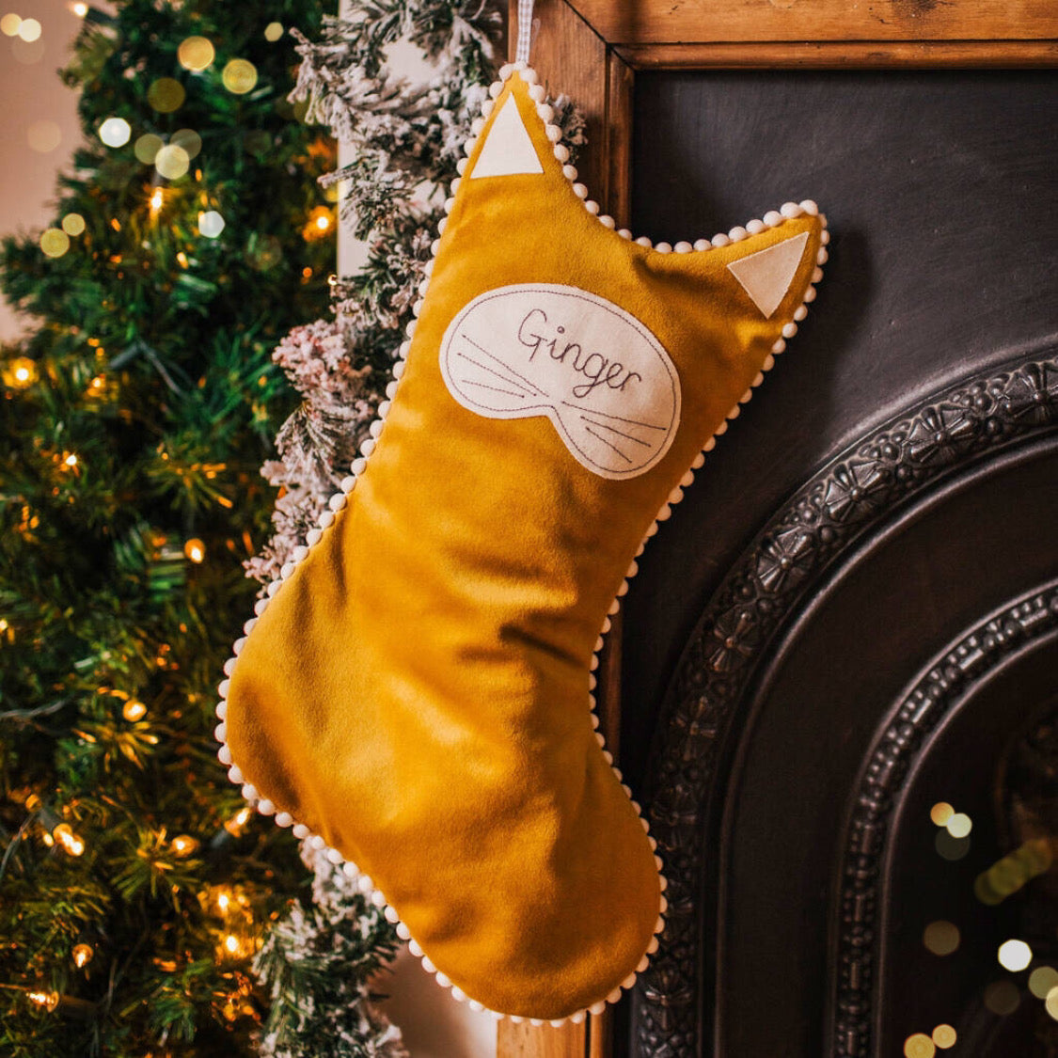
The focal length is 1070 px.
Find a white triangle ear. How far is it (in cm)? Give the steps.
Position in the image: (769, 272)
Edges: (750, 295), (805, 231)
Span in pixels = √((805 − 750)² + (295 − 231)²) = 84 px
Physical span ≈ 4.2 cm
Distance = focal length × physical span / span in pixels = 1070 × 4.2 / 84 = 53.5 cm
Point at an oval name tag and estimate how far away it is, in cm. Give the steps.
Position in the image: (567, 372)
Edges: (455, 318), (675, 425)
Span in pixels = √((675 − 455)² + (425 − 318)²) = 245 px
Physical span ≈ 11.6 cm
Distance = focal length × physical span / span in pixels = 1070 × 11.6 / 245 = 50.7 cm
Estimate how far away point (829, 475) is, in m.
0.548
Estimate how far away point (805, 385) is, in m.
0.557
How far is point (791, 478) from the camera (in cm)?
56.0
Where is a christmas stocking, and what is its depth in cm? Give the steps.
Position in the image: (507, 569)
Edges: (425, 962), (529, 73)
Span in pixels = √((529 − 425)² + (962 − 73)²) = 895 px
Physical span ≈ 43.3 cm
Distance = focal length × physical span / span in pixels = 1070 × 43.3 / 895 = 51.8 cm
